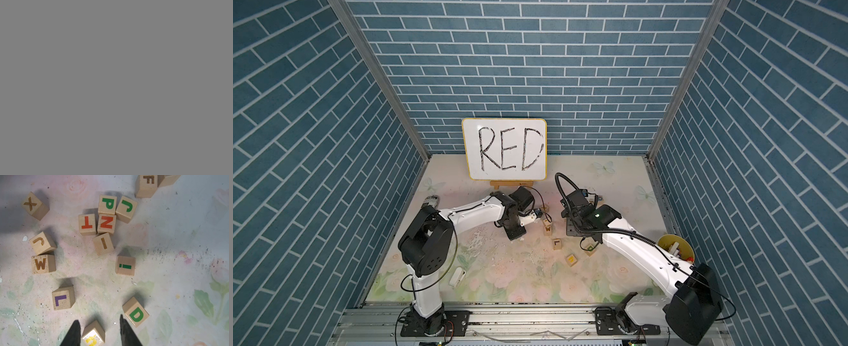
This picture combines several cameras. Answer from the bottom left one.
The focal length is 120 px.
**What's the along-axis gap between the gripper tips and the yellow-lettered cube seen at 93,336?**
63 millimeters

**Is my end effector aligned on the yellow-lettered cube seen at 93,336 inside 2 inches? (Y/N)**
N

